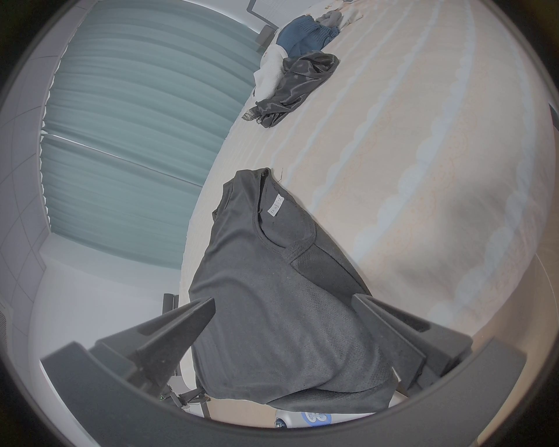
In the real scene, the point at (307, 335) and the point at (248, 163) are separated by 40 centimetres, point to point.
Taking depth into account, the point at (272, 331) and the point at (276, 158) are 27 centimetres apart.
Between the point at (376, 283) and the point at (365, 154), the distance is 12 centimetres.
